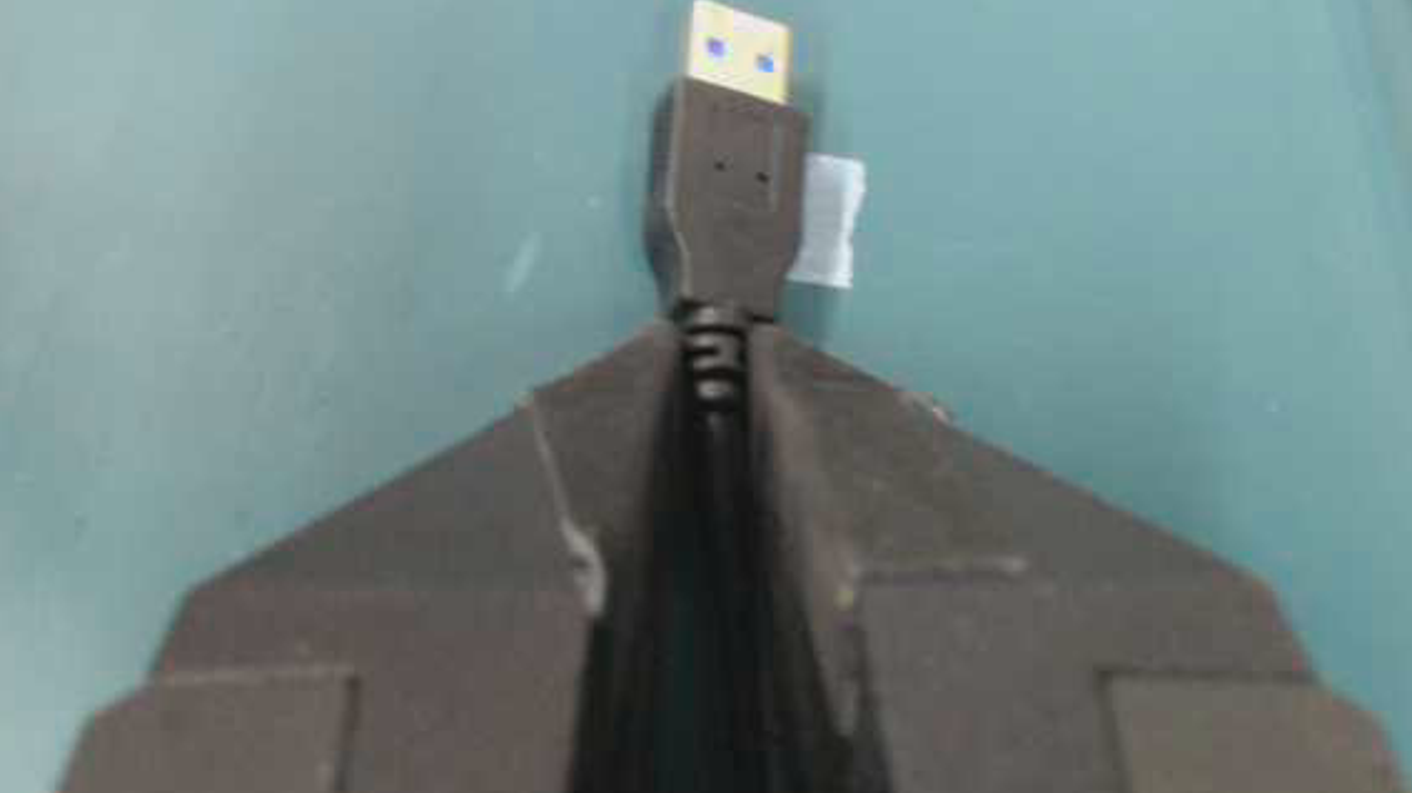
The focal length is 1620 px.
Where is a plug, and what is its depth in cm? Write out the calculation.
Pixel: (729, 135)
Opposite edges: (651, 154), (801, 165)
Apparent span = sqrt((801 - 651)^2 + (165 - 154)^2) = 150 px
Actual span ≈ 1.5 cm
Depth = focal length * actual span / apparent span = 1620 * 1.5 / 150 = 16.2 cm
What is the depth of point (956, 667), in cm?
7.4
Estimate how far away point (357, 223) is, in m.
0.15
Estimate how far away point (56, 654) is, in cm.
12.9
